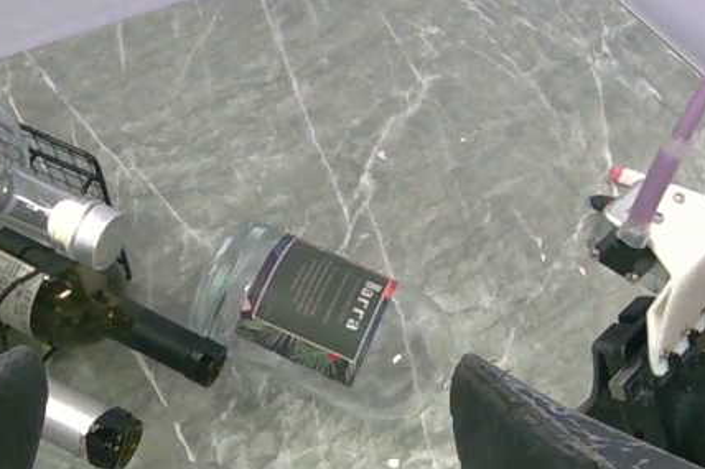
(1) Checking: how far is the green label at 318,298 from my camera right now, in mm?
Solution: About 451mm.
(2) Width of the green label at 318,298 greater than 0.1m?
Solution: No
